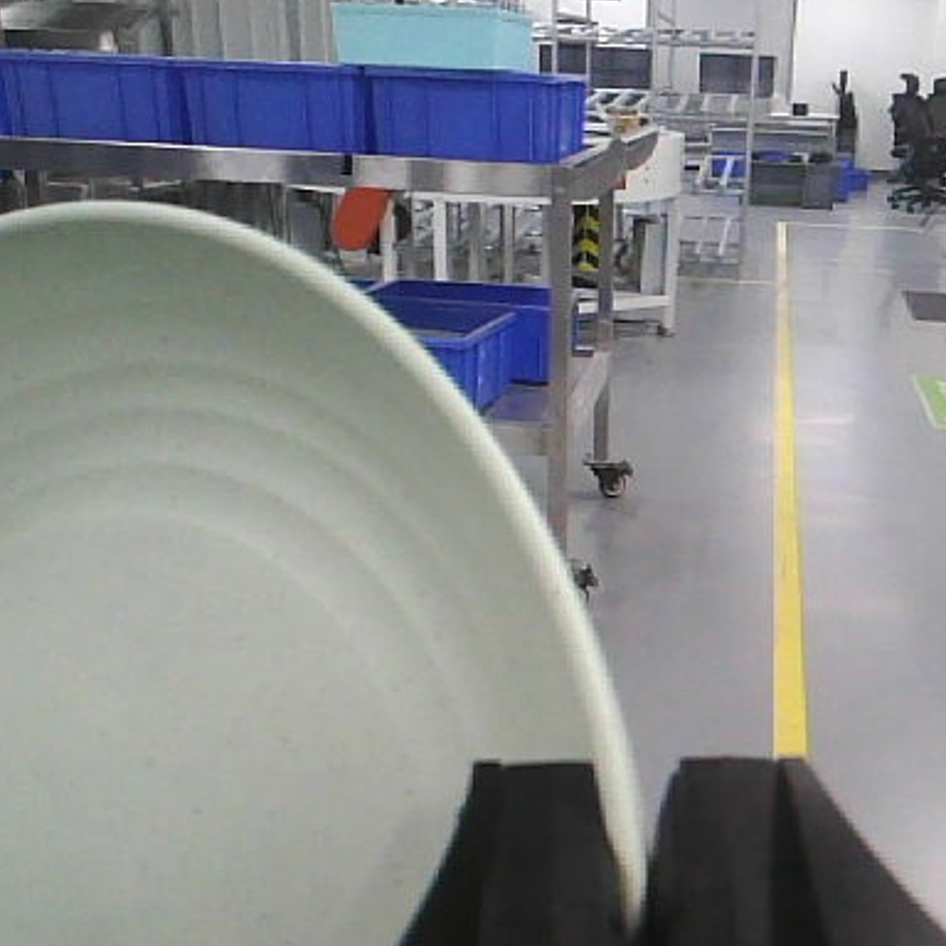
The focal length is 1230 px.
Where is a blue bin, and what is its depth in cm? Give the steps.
Location: (242, 104)
Edge pixels: (186, 100), (366, 110)
Size in the image = sqrt((366 - 186)**2 + (110 - 100)**2) = 180 px
Physical size ~ 24.2 cm
Distance = focal length * physical size / size in the image = 1230 * 24.2 / 180 = 165.4 cm
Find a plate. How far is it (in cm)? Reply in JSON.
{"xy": [210, 580], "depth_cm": 16.6}
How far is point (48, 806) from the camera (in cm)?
17.1
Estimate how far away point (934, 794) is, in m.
1.903
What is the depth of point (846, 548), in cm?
276.6
